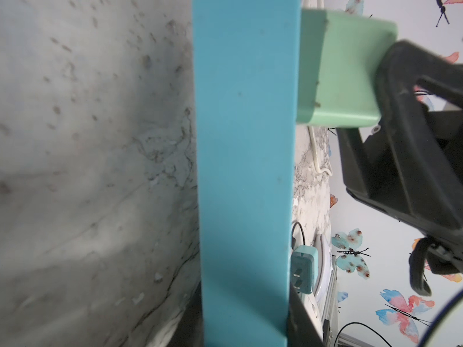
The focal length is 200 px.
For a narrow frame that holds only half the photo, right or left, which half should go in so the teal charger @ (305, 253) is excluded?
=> Left.
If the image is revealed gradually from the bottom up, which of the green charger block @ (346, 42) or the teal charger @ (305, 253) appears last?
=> The green charger block.
